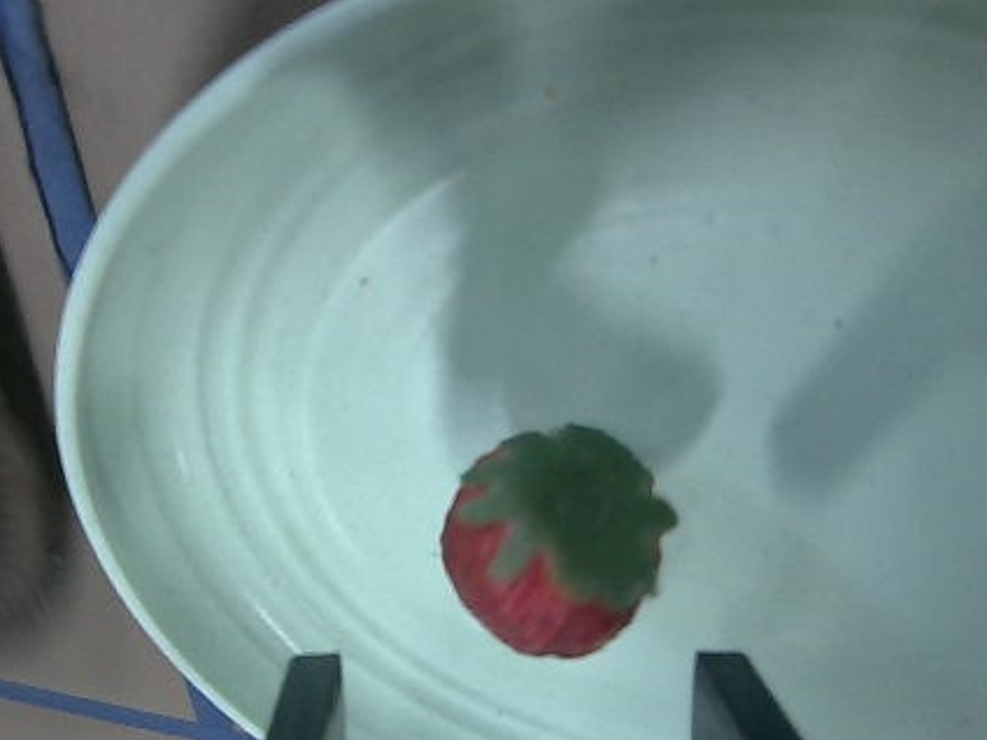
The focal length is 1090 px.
Query: What vertical jog, in the gripper's frame, puts the fingertips in line with the plate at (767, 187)? [m] Roughly is fine. Number only. Count down as positive.
Result: -0.07
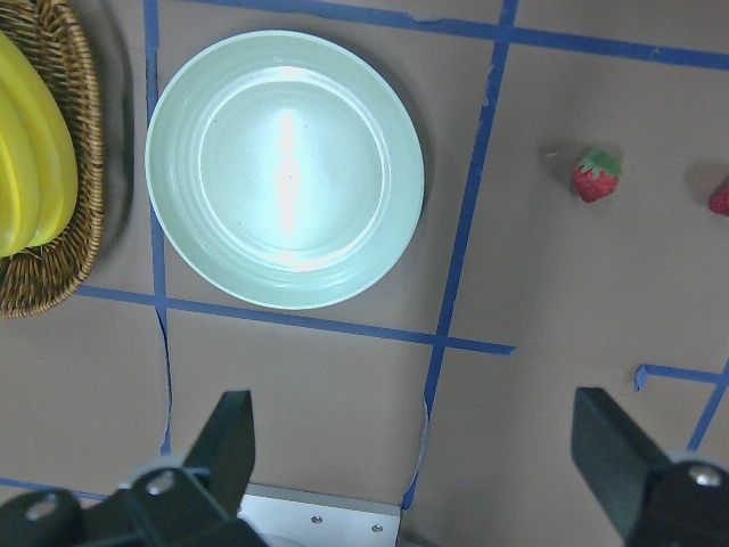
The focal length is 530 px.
Query: What vertical jog, in the gripper's frame, puts the fingertips in line with the plate at (285, 158)? [m] Roughly is fine. Number only. Positive means down.
Result: -0.07
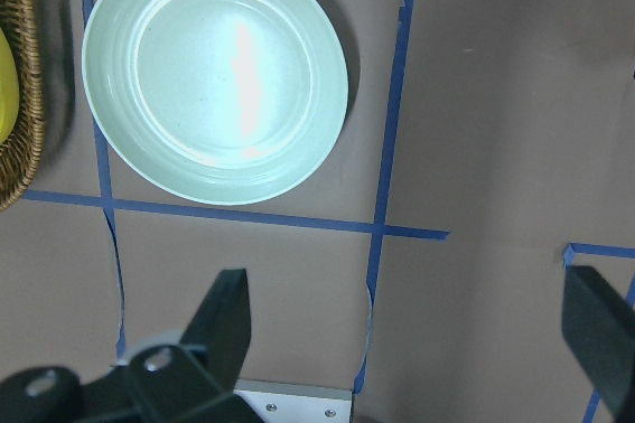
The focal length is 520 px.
Query: What vertical jog, in the gripper's frame, puts the fingertips in line with the plate at (215, 78)? [m] Roughly is fine. Number only. Positive means down.
Result: -0.04
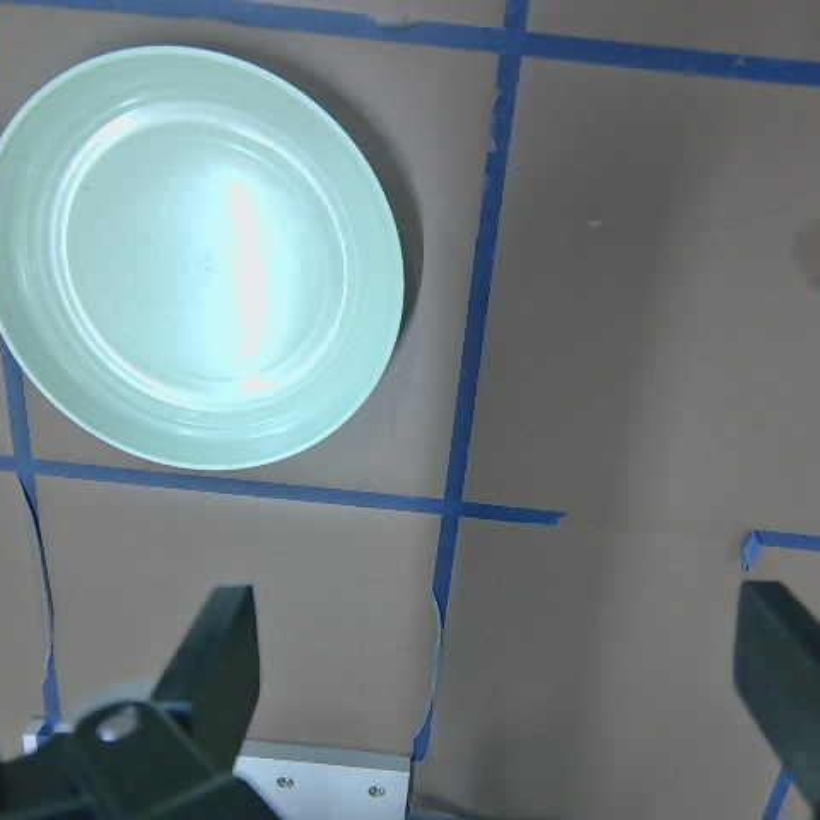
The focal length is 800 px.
Query: What vertical jog, in the gripper's frame, puts the fingertips in line with the plate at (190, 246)? [m] Roughly is fine. Number only. Count down as positive.
Result: -0.07
